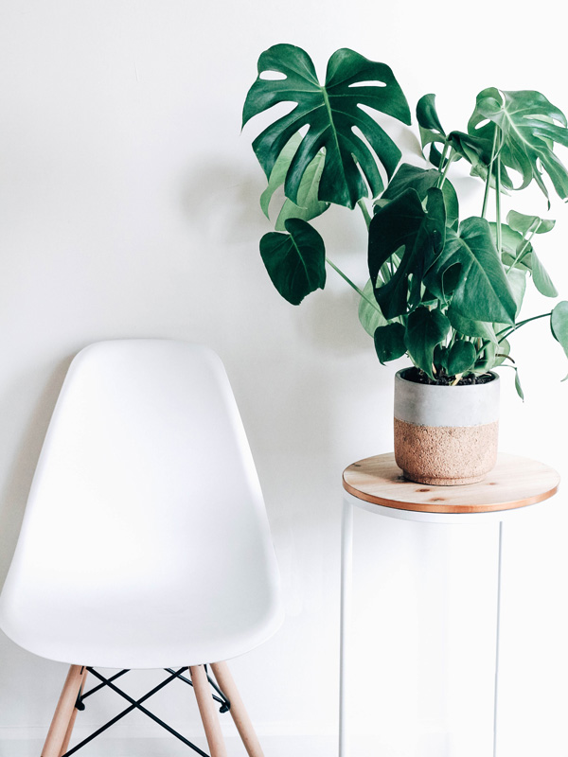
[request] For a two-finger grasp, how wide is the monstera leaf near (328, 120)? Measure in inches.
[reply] 11 inches
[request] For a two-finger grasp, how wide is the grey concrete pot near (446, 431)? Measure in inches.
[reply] 7 inches
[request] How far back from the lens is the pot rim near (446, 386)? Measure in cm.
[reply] 176 centimeters
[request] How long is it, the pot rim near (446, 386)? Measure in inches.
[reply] 7 inches
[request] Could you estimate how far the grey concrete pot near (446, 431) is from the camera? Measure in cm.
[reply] 177 centimeters
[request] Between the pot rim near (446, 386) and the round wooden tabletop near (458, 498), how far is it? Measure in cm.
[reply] 18 centimeters
